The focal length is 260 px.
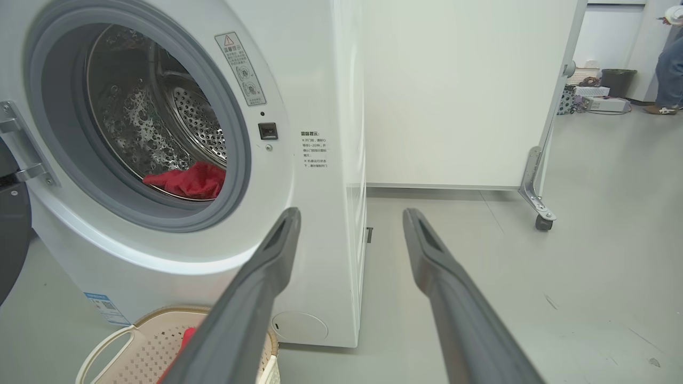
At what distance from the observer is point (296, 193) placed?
1.142 ft

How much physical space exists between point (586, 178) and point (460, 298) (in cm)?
149.1

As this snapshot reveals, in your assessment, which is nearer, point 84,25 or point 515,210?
point 84,25

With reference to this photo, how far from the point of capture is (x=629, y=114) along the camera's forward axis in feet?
6.754

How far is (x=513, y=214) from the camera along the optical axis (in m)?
0.930

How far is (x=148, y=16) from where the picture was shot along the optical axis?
0.910ft

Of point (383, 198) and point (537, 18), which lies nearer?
point (537, 18)

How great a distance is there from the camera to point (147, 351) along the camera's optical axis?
47.2cm

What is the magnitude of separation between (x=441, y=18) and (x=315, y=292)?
80.9 centimetres

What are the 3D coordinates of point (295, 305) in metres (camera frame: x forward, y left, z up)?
(0.476, 0.082, -0.172)

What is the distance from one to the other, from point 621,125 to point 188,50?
273.0cm

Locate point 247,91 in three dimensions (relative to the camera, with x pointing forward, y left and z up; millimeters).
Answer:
(306, 110, 142)

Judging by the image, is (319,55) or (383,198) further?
(383,198)

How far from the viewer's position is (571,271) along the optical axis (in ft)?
2.243

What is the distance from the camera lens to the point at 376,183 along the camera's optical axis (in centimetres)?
103.0

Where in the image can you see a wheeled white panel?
(459, 96)

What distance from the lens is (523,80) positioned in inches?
30.21

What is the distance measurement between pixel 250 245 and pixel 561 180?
1.336 meters
